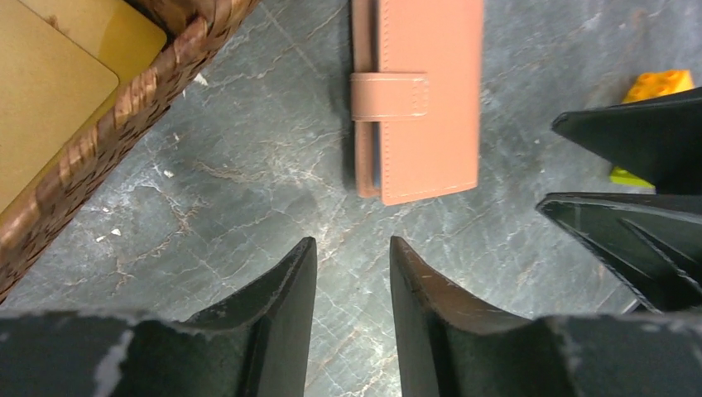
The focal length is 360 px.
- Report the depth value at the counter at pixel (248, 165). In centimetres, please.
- Depth: 16.5 cm.
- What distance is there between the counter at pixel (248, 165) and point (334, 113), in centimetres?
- 5.0 cm or so.
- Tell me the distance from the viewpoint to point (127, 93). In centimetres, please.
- Somewhere near 7.6 cm.
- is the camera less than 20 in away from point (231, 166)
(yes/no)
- yes
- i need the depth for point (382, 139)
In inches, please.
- Roughly 6.6 in from the viewpoint.
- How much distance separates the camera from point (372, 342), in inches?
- 8.6 in or so.
